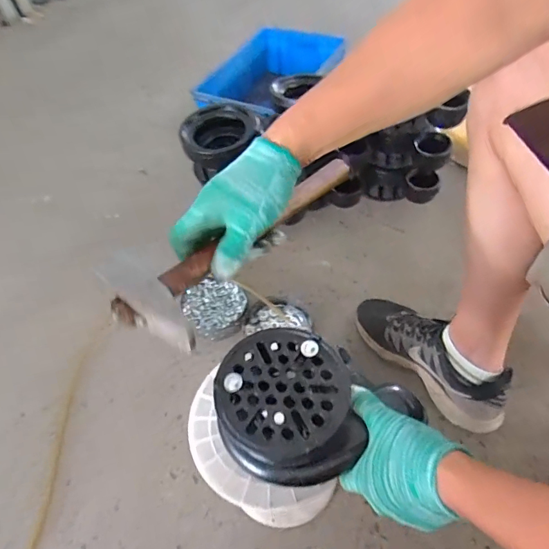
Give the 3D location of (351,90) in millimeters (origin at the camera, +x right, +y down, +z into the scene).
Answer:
(67, -161, 372)

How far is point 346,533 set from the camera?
0.606m

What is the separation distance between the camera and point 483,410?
0.642 meters

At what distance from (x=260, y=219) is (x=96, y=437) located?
55.5 centimetres

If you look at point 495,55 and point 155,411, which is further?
point 155,411

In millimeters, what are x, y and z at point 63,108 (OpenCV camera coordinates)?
(-668, -524, 1334)

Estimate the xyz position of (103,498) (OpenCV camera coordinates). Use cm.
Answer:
(-27.2, 35.6, 65.7)

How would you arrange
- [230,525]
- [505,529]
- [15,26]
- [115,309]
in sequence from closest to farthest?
1. [505,529]
2. [115,309]
3. [230,525]
4. [15,26]

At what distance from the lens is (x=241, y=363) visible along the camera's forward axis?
44.2 cm

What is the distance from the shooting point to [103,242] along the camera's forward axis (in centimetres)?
101.7

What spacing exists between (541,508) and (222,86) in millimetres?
1141

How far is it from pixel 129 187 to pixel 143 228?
110mm

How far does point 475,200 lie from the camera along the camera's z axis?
0.561 meters

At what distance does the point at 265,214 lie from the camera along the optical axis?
0.384 meters

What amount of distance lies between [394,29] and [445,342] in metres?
0.443

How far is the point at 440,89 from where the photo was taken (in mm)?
387

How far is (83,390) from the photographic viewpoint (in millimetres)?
757

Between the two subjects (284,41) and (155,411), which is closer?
(155,411)

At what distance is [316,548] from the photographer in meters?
0.593

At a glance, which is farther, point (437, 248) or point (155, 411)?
point (437, 248)

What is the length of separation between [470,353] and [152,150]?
1.118 m

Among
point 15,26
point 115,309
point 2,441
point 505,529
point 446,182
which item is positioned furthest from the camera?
point 15,26

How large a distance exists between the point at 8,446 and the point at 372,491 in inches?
25.17
